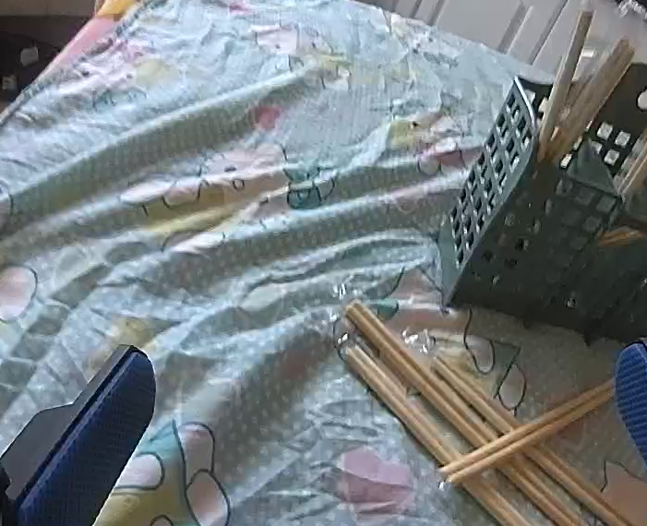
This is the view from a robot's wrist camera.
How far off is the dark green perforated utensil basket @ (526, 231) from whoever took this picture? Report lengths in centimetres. 29.0 cm
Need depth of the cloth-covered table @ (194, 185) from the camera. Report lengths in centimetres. 32.4 cm
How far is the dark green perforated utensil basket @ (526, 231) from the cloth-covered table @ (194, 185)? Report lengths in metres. 0.189 m
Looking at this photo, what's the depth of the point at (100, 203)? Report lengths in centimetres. 29.3 cm
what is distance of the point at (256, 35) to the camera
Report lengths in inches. 19.7 in
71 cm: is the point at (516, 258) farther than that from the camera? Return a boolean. false
